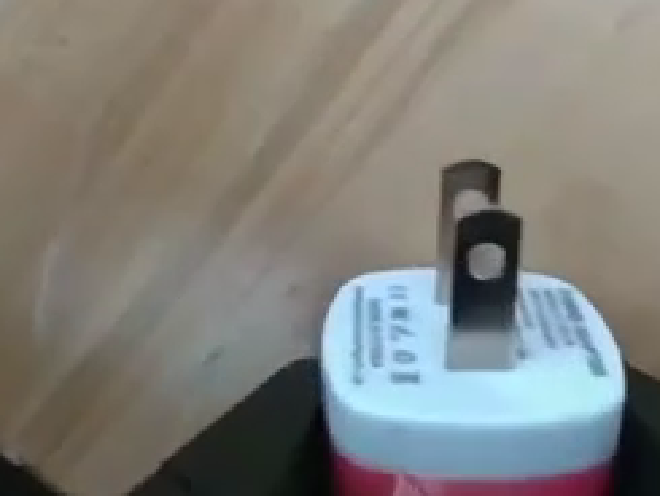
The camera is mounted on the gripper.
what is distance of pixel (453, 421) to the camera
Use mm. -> 79mm.
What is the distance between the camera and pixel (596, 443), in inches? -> 3.2in.
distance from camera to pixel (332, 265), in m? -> 0.101m.
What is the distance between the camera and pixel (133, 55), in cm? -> 9.3cm.
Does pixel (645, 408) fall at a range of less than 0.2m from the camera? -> Yes.
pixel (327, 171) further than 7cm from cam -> Yes.
